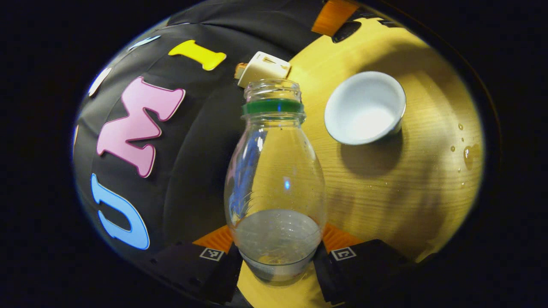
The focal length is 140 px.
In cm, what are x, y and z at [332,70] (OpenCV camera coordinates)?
(12.4, -20.9, 22.1)

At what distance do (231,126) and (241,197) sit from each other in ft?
1.505

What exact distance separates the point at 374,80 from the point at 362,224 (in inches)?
6.44

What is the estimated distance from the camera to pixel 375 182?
105 millimetres

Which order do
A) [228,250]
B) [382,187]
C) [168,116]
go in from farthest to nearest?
[168,116]
[382,187]
[228,250]

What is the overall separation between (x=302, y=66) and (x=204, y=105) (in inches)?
15.07

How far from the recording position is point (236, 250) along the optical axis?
74 mm

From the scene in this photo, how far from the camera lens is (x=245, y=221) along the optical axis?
7.3 cm

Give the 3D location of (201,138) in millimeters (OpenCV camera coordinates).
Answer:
(-246, -69, 416)

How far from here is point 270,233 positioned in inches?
2.82

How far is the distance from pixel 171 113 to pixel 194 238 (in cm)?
50.6

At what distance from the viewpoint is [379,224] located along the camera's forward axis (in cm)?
8.1

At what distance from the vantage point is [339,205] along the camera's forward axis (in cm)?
13.1

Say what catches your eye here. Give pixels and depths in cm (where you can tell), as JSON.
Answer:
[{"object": "table", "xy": [385, 188], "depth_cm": 9.2}, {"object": "cup", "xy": [364, 107]}, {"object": "bottle", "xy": [275, 180], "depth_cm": 7.3}]

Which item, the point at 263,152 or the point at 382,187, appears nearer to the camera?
the point at 263,152

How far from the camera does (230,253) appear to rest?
0.219 feet

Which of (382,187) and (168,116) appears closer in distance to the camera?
(382,187)

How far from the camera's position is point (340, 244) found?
0.232ft
